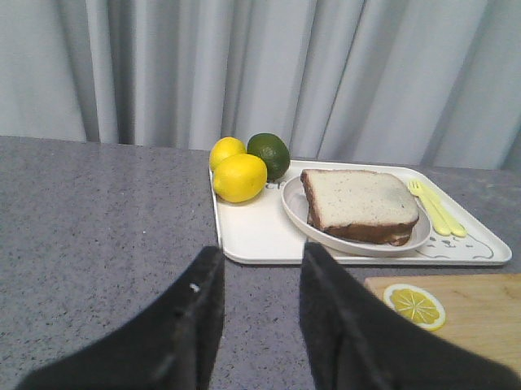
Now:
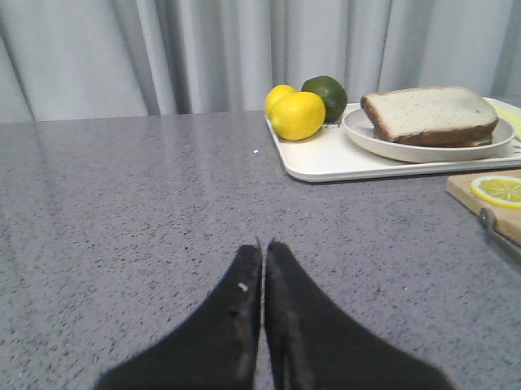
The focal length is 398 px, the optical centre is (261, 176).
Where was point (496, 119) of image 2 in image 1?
[418, 217]
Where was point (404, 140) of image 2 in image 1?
[334, 230]
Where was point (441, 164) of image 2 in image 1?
[363, 258]
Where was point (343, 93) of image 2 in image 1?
[288, 154]
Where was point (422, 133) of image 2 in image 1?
[350, 225]
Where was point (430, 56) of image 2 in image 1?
[373, 118]
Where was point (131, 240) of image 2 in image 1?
[44, 330]
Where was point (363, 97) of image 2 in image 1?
[304, 172]
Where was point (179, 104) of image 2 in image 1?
[121, 132]
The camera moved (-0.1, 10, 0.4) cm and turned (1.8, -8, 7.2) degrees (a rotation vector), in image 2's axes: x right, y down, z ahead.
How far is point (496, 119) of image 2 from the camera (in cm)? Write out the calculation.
Same point in image 1: (418, 217)
Lens distortion: small
Without the rotation = (418, 217) rotated by (-1.8, 8, -7.2) degrees = (492, 208)
Parallax in y = 208 - 119 = 89 px
Pixels from centre = 208 - 176 = 32 px
Depth = (focal length * move down - pixels from centre * move ahead) / parallax = (398 * 10 - 32 * 0.4) / 89 = (3980 - 12.8) / 89 = 3967.2 / 89 = 44.6 cm
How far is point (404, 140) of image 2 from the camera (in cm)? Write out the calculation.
Same point in image 1: (334, 230)
Lens distortion: small
Without the rotation = (334, 230) rotated by (-1.8, 8, -7.2) degrees = (401, 231)
Parallax in y = 231 - 140 = 91 px
Pixels from centre = 231 - 176 = 55 px
Depth = (focal length * move down - pixels from centre * move ahead) / parallax = (398 * 10 - 55 * 0.4) / 91 = (3980 - 22) / 91 = 3958 / 91 = 43.5 cm
